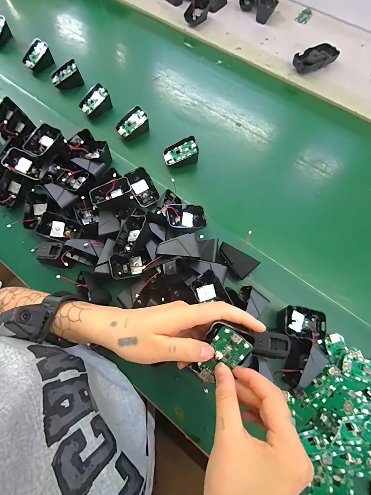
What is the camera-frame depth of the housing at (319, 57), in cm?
57.1
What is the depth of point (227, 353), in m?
0.231
